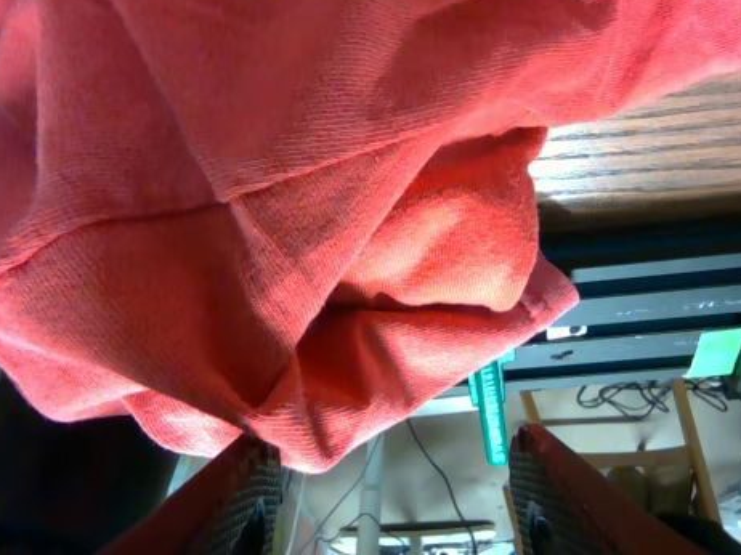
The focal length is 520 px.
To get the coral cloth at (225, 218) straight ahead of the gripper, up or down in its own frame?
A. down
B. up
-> B
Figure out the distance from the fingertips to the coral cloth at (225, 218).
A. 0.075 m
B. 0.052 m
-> B
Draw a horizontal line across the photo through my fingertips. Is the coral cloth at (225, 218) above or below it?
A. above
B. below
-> A
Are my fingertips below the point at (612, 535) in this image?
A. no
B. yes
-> A
